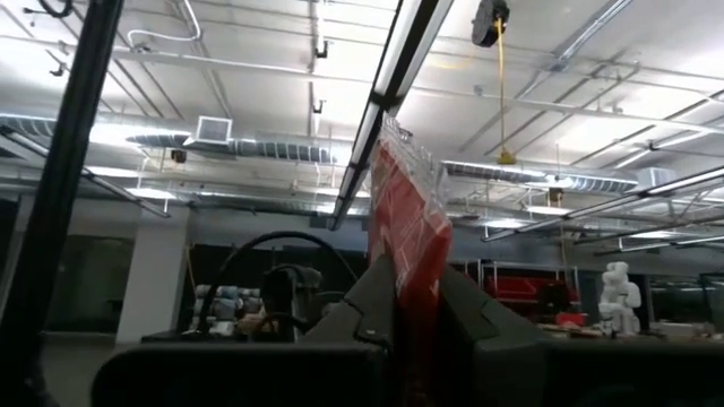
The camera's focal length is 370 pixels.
Input: Please report the distance between the lens and the surface at 703,59.
Output: 2.20 metres
Input: I want the one farther from the camera, the surface at 250,182 or the surface at 161,27.
Output: the surface at 250,182
Input: What's the camera depth reading for the surface at 671,146?
Output: 3.12 metres
Input: Of the two, the surface at 522,171 and the surface at 217,43, which one is farther back?
Output: the surface at 522,171
Input: Where along the depth axis is the surface at 306,79, counting from the camera?
Output: 2.50 metres
